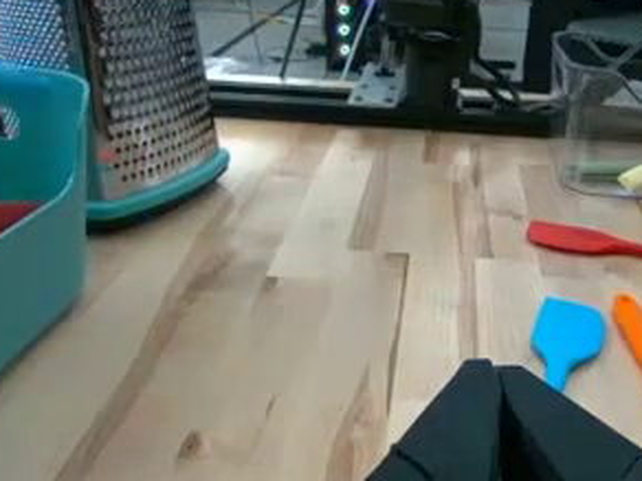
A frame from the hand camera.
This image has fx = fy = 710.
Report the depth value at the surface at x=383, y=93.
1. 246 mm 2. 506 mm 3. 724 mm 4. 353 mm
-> 3
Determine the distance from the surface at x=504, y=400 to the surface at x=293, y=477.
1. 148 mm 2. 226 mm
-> 2
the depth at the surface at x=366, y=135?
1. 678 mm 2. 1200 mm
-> 1
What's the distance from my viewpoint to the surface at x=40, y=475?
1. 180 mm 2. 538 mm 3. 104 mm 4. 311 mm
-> 4
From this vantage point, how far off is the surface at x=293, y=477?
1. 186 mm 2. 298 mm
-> 2
